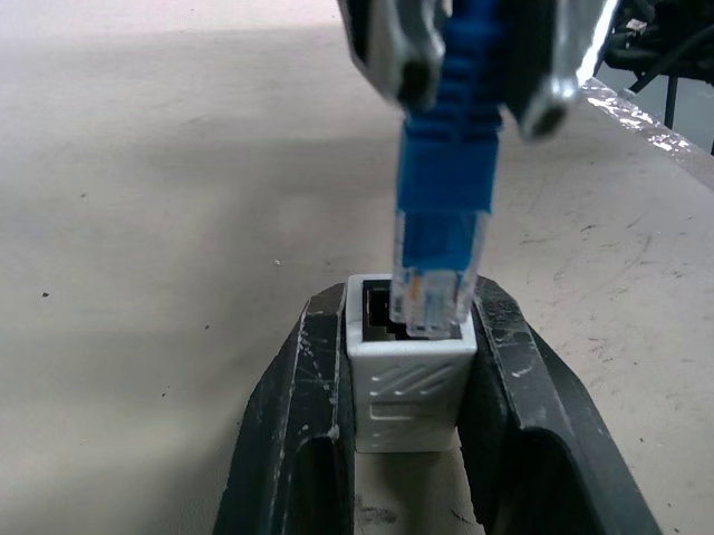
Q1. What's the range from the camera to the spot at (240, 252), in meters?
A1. 0.131 m

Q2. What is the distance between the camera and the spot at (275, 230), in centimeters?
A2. 13.9 cm

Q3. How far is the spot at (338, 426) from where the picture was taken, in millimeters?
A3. 60 mm

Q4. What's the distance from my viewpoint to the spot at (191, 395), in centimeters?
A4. 9.6 cm

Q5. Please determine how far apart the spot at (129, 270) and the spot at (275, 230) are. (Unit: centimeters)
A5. 4.3 cm

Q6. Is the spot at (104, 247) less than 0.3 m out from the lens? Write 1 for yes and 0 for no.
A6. 1

